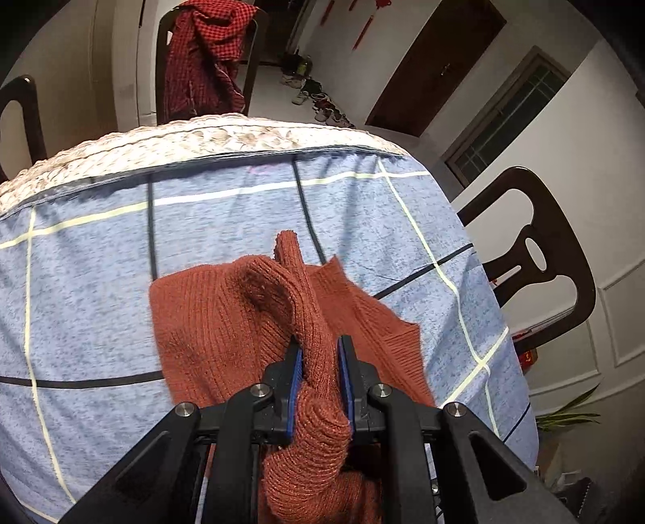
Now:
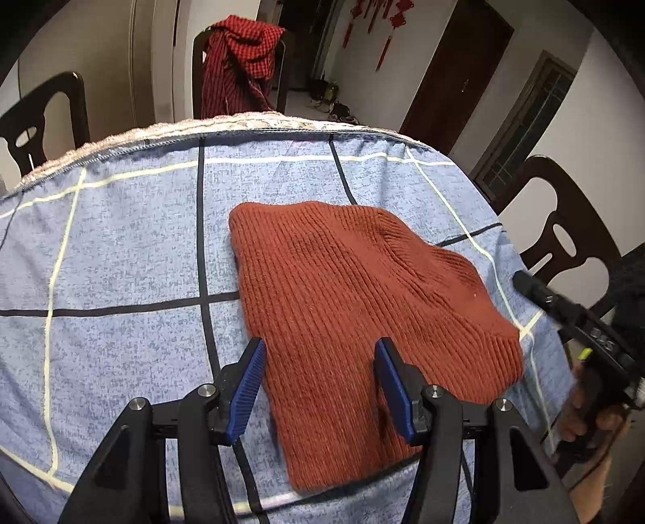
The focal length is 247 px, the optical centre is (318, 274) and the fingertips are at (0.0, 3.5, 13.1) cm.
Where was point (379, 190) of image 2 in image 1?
[344, 222]
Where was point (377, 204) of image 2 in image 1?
[339, 242]
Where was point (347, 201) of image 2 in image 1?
[309, 239]
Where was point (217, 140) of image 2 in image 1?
[167, 173]
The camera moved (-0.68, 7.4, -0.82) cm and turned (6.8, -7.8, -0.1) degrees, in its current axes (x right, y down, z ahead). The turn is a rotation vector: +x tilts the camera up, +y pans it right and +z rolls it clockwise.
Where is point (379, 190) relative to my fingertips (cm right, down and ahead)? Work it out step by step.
Same point in image 1: (344, 222)
Lens distortion: too large to triangulate
Depth by eye ≈ 27.6 cm
Right of the camera ≈ 7.3 cm
Down from the camera ≈ -10.1 cm
From the fingertips = (right, down, depth) - fingertips = (7.3, -10.1, 27.6) - (0.0, 3.5, 13.1) = (7.3, -13.6, 14.5) cm
Would closing now pinch that exact spot? no
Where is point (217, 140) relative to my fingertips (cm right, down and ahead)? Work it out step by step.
Same point in image 1: (167, 173)
Lens distortion: too large to triangulate
Depth by eye ≈ 22.8 cm
Right of the camera ≈ -11.1 cm
Down from the camera ≈ -14.8 cm
From the fingertips = (right, down, depth) - fingertips = (-11.1, -14.8, 22.8) - (0.0, 3.5, 13.1) = (-11.1, -18.3, 9.7) cm
Would closing now pinch that exact spot? no
